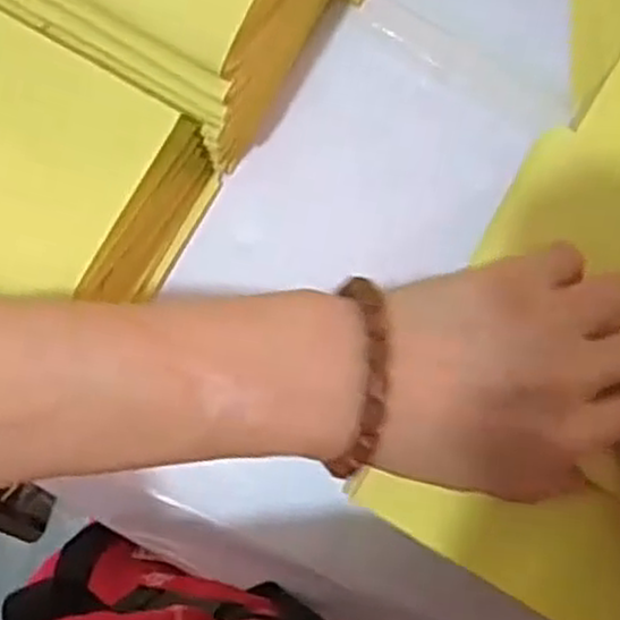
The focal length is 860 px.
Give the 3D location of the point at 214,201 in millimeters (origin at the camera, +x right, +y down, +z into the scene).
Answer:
(-51, -59, 475)

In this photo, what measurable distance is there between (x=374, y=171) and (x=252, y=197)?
0.228 ft

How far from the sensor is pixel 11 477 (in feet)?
0.773

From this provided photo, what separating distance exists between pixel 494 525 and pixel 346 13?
303 mm

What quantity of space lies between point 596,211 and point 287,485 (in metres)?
0.211

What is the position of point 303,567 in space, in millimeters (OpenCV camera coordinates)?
(-3, 134, 439)

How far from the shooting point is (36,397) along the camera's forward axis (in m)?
0.234

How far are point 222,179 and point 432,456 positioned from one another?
25.5 centimetres

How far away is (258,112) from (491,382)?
0.256 m

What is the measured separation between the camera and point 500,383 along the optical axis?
0.263 meters

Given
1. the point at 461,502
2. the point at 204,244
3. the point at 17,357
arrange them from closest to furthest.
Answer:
the point at 17,357, the point at 461,502, the point at 204,244

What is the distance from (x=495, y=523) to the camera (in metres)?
0.317

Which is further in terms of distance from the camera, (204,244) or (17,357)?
(204,244)

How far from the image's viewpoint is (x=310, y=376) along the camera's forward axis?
0.249 m

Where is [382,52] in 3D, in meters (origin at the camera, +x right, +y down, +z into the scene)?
(0.041, -0.143, 0.486)

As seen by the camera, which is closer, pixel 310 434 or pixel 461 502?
pixel 310 434

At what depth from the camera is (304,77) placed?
48.3 centimetres

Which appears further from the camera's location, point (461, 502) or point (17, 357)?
point (461, 502)

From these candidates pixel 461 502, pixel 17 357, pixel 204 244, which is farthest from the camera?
pixel 204 244

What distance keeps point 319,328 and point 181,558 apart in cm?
24.1

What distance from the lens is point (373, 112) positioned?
0.482 m

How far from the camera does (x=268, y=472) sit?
0.449 m

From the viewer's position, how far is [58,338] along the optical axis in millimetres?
238
